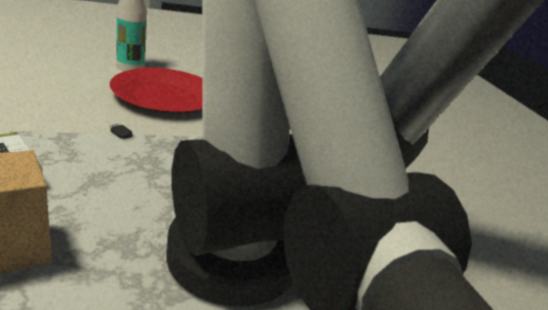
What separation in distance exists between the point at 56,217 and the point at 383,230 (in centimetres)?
36.7

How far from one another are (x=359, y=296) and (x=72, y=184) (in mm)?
400

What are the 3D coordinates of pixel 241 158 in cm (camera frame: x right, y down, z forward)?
(-2.8, 0.3, 43.9)

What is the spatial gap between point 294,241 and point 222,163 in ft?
0.300

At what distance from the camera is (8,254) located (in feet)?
1.503

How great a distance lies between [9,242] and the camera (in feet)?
1.486

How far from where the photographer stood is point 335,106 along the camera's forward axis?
0.373 m

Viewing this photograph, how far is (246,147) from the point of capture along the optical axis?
43.7cm

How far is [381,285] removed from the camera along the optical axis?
0.332 meters

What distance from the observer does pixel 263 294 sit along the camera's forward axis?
471mm

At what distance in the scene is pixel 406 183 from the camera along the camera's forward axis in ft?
1.291

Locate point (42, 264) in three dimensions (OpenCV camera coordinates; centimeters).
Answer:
(-22.1, 10.5, 48.2)

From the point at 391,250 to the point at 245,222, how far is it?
0.145 m

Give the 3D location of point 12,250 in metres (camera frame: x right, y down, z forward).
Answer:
(-0.236, 0.087, 0.458)

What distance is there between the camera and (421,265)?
32.6 cm

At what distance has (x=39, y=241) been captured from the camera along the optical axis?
467 mm
